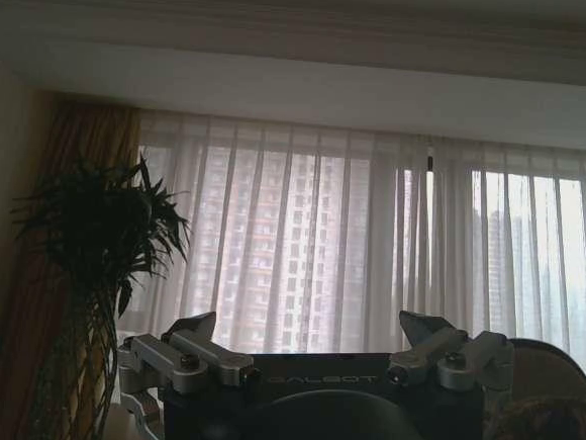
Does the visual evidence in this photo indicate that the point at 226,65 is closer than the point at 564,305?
Yes

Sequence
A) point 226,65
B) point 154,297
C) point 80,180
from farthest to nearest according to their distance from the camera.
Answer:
1. point 154,297
2. point 226,65
3. point 80,180

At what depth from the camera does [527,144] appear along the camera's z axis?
2.572 m

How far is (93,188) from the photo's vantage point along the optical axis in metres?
1.701

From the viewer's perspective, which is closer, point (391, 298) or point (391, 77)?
point (391, 77)

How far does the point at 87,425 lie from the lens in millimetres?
2172

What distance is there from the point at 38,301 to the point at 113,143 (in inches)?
40.74

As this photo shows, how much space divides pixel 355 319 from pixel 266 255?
0.674 metres

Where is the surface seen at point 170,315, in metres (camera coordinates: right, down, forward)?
(-0.744, 0.576, 2.394)

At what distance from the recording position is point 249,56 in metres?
1.862

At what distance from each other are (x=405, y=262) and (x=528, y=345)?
86.0cm

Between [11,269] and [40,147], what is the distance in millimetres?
754

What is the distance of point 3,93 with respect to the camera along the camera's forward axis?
6.820 feet

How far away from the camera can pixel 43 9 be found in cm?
185.3

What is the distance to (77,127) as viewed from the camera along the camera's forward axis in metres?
2.500

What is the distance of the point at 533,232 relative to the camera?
2627 mm

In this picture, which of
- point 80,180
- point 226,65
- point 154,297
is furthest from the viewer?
point 154,297

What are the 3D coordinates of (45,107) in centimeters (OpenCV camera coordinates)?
(-151.9, -68.9, 243.1)

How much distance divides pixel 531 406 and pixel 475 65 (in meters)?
1.485

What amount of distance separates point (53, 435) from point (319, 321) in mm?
1475

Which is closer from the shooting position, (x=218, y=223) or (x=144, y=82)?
(x=144, y=82)

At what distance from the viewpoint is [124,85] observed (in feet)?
7.440

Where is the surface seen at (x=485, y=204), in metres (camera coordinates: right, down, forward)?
(1.285, -0.101, 2.669)
